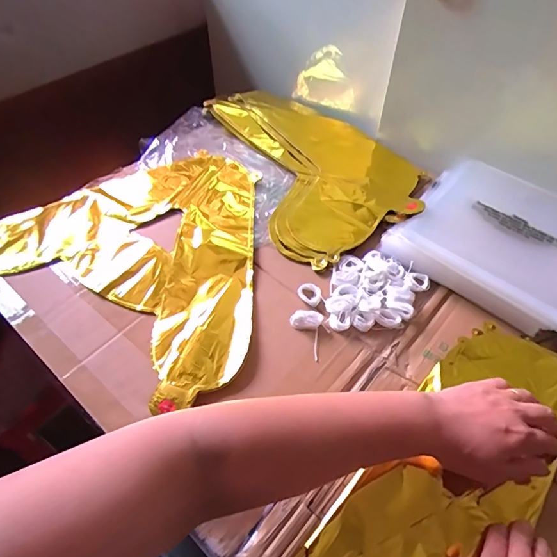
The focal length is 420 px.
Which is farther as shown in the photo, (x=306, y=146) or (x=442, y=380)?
(x=306, y=146)

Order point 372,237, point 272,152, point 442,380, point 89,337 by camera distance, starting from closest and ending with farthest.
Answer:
point 442,380 → point 89,337 → point 372,237 → point 272,152

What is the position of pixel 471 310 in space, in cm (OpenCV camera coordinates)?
(23.1, 3.8, 50.5)

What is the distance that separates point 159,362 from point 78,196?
0.323 m

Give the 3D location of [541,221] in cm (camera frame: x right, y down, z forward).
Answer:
(35.0, -7.5, 56.7)

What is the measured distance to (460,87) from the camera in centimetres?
59.1

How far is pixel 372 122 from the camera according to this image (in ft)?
2.461

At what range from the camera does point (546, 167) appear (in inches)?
24.62

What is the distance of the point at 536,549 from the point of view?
34.2 centimetres

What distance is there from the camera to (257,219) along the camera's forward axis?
1.942ft

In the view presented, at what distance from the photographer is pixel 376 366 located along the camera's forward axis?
458 millimetres

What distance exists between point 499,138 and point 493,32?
141 millimetres

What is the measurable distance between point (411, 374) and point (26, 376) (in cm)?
93.8

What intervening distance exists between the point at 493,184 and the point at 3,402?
1.170 metres

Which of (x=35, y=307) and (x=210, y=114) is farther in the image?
(x=210, y=114)

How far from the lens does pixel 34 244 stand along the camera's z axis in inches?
23.65

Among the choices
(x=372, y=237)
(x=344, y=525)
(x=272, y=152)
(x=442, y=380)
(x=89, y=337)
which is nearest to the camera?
(x=344, y=525)

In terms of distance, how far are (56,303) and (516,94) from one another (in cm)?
66.6

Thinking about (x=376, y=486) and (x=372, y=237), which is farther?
(x=372, y=237)

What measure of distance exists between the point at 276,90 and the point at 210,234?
0.634 m

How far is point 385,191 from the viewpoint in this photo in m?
0.628

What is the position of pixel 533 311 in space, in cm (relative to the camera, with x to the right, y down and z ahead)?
(29.0, 3.8, 48.0)

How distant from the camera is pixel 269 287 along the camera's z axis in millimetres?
526
